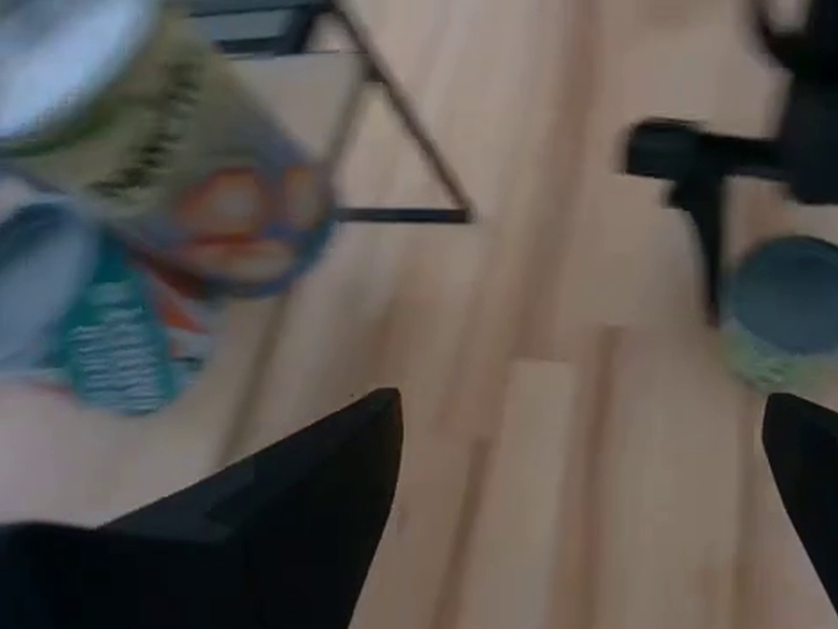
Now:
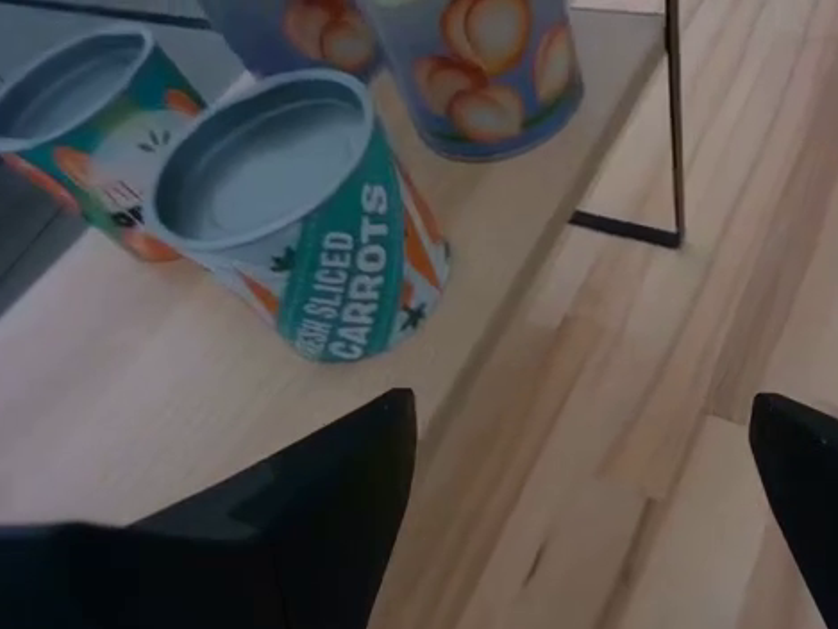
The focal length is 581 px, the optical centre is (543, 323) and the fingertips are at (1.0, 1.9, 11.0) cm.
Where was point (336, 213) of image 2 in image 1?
[73, 315]
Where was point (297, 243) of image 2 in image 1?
[51, 345]
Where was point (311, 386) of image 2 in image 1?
[123, 438]
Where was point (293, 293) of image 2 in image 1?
[78, 377]
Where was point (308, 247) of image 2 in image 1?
[63, 345]
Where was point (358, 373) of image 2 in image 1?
[161, 418]
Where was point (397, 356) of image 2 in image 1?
[191, 396]
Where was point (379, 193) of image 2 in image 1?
[112, 287]
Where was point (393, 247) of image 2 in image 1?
[151, 319]
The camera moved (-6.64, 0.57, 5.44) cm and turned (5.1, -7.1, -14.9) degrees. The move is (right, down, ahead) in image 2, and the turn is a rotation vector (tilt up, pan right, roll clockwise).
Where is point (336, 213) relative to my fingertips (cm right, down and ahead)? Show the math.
Match in image 1: (73, 315)
Lens distortion: small
Without the rotation = (73, 315) rotated by (-5.1, 7.1, 14.9) degrees = (193, 264)
Disparity in x = 193 − 336 = -143 px
Pixels from centre = 193 − 543 = -350 px
Depth = (focal length × move right − pixels from centre × move ahead) ÷ disparity = (581 × (-6.64) − (-350) × 5.44) ÷ (-143) = (-3857.84 − (-1904)) ÷ (-143) = -1953.84 ÷ (-143) = 13.7 cm
Right of the camera = (x − centre x) × depth ÷ focal length = (336 − 543) × 13.7 ÷ 581 = -4.9 cm
Down from the camera = (y − centre y) × depth ÷ focal length = (213 − 323) × 13.7 ÷ 581 = -2.6 cm
Offset = (right, down, depth) − fingertips = (-4.9, -2.6, 13.7) − (1.0, 1.9, 11.0) = (-5.9, -4.5, 2.7) cm
Is that point where the fingertips would close? no
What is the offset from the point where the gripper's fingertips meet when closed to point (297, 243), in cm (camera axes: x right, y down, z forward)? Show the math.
Match in image 1: (51, 345)
Lens distortion: small
Without the rotation = (51, 345) rotated by (-5.1, 7.1, 14.9) degrees = (167, 285)
Disparity in x = 167 − 297 = -130 px
Pixels from centre = 167 − 543 = -376 px
Depth = (focal length × move right − pixels from centre × move ahead) ÷ disparity = (581 × (-6.64) − (-376) × 5.44) ÷ (-130) = (-3857.84 − (-2045.44)) ÷ (-130) = -1812.4 ÷ (-130) = 13.9 cm
Right of the camera = (x − centre x) × depth ÷ focal length = (297 − 543) × 13.9 ÷ 581 = -5.9 cm
Down from the camera = (y − centre y) × depth ÷ focal length = (243 − 323) × 13.9 ÷ 581 = -1.9 cm
Offset = (right, down, depth) − fingertips = (-5.9, -1.9, 13.9) − (1.0, 1.9, 11.0) = (-6.9, -3.8, 2.9) cm
Is that point where the fingertips would close? no
